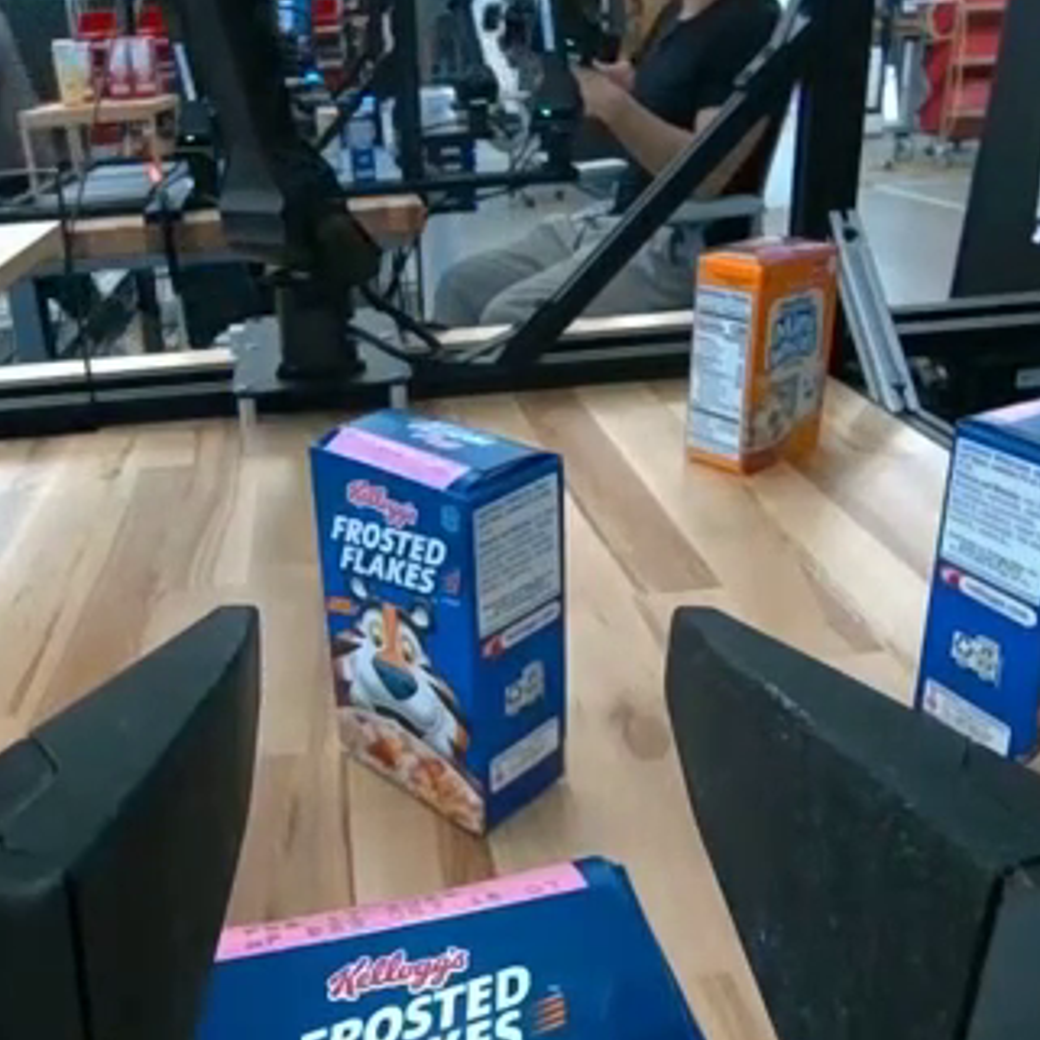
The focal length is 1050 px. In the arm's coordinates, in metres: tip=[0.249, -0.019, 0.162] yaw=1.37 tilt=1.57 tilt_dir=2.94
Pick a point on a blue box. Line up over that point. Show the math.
Blue box: pixel (435, 613)
Where the gripper would land: below the picture
Error right in the picture ≈ -0.003 m
Error up in the picture ≈ 0.188 m
Picture right, in the arm's axes = (cos(yaw), sin(yaw)) = (cos(1.37), sin(1.37)) = (0.199, 0.980)
Picture up, in the arm's axes = (-sin(yaw), cos(yaw)) = (-0.980, 0.199)
Move = error right · picture right + error up · picture up = -0.003 · (0.199, 0.980) + 0.188 · (-0.980, 0.199) = (-0.185, 0.034) m
Target = tip + move = (0.249, -0.019) + (-0.185, 0.034) = (0.064, 0.015) m
Length of the move = √((-0.185)² + 0.034²) = 0.188 m
Lined up to begin with (within 0.02 m)? 0.188 ≥ 0.02, so no
